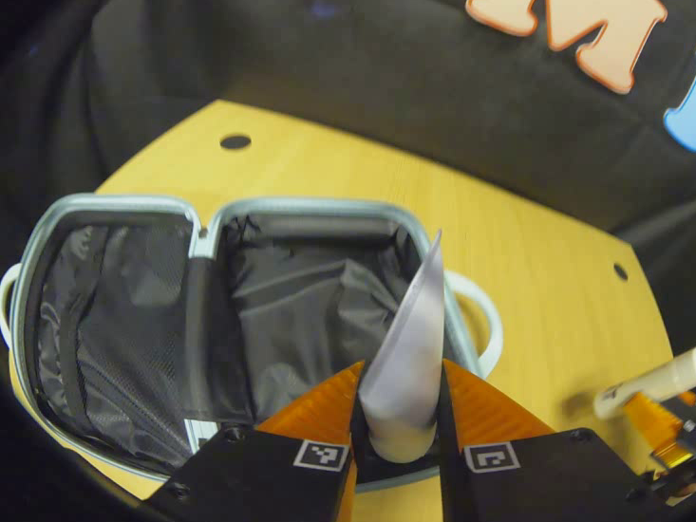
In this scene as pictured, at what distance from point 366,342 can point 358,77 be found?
1.450ft

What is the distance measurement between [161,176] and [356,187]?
1.032ft

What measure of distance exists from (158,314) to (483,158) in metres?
0.557

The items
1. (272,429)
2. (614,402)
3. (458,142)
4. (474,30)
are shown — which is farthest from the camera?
(458,142)

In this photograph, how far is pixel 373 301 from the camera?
0.331 metres

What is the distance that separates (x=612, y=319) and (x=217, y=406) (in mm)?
628

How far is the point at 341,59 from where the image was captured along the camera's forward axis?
385 mm

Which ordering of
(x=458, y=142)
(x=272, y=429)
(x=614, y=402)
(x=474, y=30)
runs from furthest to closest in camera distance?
(x=458, y=142) > (x=474, y=30) > (x=614, y=402) > (x=272, y=429)

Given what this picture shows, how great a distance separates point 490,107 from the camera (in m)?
0.393

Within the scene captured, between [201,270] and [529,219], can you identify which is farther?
[529,219]

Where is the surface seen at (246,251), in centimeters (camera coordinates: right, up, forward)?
(-11.5, 1.1, 33.0)

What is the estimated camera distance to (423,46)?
1.105ft

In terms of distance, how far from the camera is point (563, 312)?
0.391 meters

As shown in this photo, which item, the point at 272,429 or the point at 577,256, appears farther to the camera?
the point at 577,256

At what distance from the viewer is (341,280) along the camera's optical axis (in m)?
0.340

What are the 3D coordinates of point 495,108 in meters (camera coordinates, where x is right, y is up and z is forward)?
(0.229, 0.282, 0.392)

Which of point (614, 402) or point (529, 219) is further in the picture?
point (529, 219)

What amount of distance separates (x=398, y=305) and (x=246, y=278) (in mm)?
168

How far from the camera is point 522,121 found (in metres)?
0.395

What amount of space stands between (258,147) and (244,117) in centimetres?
13.0

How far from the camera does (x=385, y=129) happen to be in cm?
48.3

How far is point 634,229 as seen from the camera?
49.0 cm

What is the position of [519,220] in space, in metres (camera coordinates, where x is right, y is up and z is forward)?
(0.327, 0.085, 0.510)
